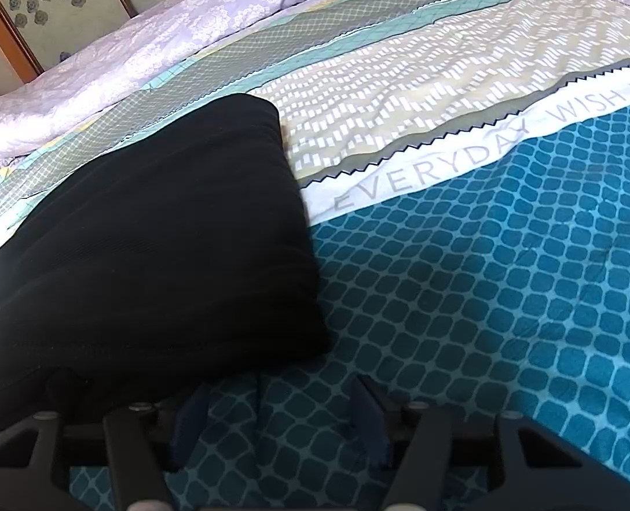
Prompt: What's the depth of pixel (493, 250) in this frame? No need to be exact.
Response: 17 centimetres.

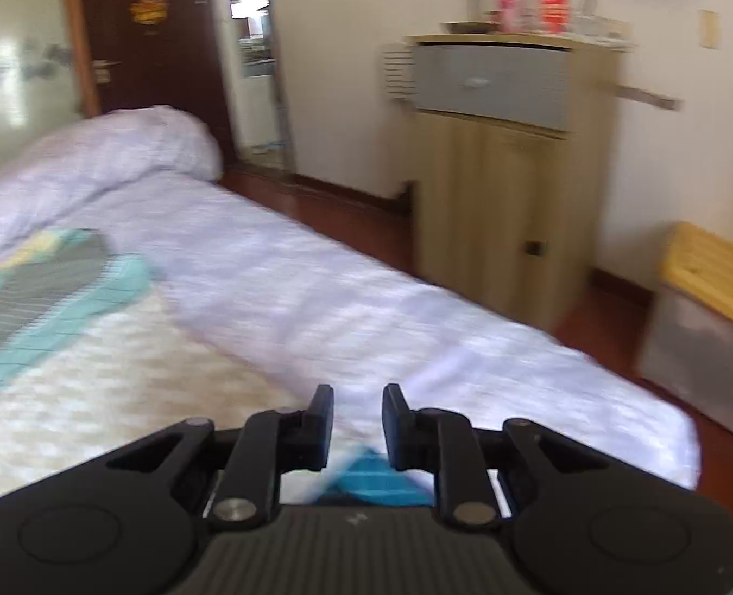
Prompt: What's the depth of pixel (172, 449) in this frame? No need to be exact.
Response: 7 centimetres.

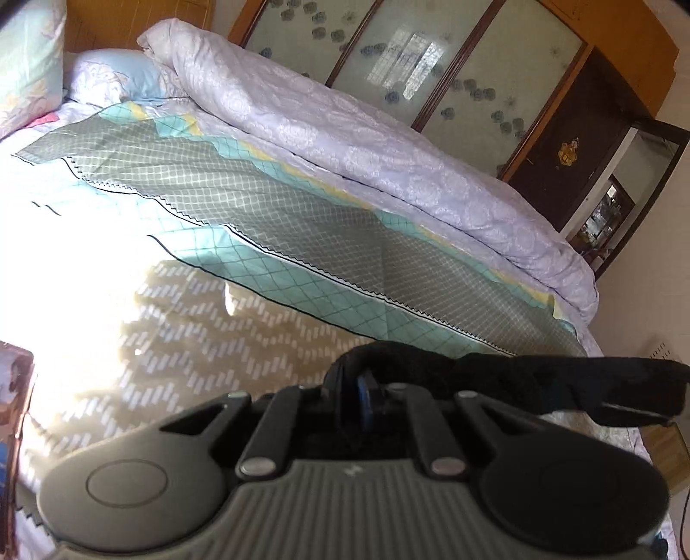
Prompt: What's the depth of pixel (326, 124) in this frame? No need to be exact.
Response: 83 centimetres.

